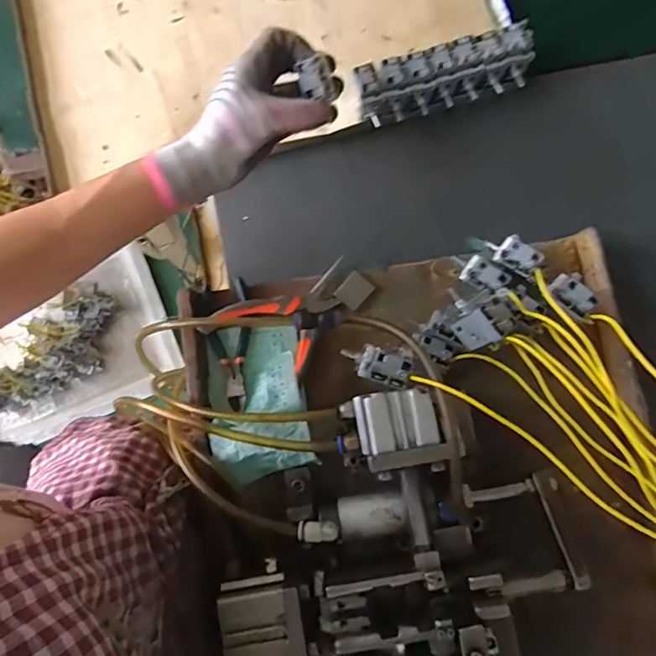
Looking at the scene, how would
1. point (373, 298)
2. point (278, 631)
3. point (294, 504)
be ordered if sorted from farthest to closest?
point (373, 298), point (294, 504), point (278, 631)

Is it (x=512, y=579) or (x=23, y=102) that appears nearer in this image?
(x=512, y=579)

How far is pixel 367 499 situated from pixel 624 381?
0.251 metres

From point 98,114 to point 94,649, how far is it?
49.1cm

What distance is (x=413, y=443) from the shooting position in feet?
1.230

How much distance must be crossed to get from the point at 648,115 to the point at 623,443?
346 mm

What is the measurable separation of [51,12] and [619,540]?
0.766 m

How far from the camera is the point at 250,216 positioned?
0.510 meters

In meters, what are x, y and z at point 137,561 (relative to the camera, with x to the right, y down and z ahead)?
(-0.122, 0.150, 0.321)

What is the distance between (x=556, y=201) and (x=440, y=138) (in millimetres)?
144

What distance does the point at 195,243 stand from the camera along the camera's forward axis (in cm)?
97.6

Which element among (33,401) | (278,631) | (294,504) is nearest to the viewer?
(278,631)

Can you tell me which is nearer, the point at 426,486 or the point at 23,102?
the point at 426,486

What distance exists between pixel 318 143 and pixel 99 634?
444 mm

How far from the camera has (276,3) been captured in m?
0.543

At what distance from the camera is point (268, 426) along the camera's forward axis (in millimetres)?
428

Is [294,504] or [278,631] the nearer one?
[278,631]

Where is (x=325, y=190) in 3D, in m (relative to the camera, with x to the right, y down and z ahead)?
(-0.002, -0.144, 0.521)

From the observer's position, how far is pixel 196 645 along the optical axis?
42.1 cm

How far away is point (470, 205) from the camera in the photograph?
1.791ft

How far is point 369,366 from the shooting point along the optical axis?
380mm

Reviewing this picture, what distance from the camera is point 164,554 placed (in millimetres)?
385

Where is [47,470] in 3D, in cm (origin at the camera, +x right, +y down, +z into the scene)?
(-24.9, 12.6, 44.4)
